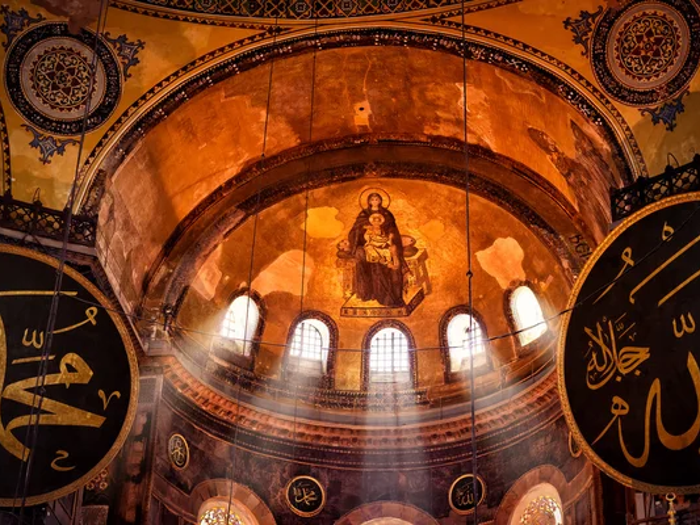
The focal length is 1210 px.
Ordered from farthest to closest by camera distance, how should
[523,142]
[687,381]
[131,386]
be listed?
[523,142], [131,386], [687,381]

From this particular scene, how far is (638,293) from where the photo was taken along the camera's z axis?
12.1 m

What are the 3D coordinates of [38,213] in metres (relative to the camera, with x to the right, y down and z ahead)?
(-3.60, -0.57, 14.11)

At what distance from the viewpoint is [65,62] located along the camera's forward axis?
14.9 metres

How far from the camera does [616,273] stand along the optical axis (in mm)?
12425

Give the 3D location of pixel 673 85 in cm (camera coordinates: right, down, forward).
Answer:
(365, -199, 1366)

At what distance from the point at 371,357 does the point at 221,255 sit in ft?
8.98

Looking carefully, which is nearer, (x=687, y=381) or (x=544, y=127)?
(x=687, y=381)

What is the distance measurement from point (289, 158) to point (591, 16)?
486cm

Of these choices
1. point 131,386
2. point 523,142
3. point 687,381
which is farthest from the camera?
point 523,142

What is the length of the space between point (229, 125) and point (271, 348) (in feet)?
11.5

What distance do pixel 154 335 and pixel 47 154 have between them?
277 centimetres

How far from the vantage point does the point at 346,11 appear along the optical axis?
15338mm

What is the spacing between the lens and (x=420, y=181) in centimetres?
1735

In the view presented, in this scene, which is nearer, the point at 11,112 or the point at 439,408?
the point at 11,112

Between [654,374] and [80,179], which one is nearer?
[654,374]

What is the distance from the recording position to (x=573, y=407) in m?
12.3

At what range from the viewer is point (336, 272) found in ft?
59.1

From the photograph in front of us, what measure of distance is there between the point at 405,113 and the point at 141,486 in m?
6.07

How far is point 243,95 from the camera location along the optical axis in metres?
15.7

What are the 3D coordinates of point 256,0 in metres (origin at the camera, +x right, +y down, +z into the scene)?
(-1.17, -3.29, 15.26)

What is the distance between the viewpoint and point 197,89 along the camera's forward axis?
49.9ft

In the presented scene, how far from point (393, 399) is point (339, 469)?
1.30 m
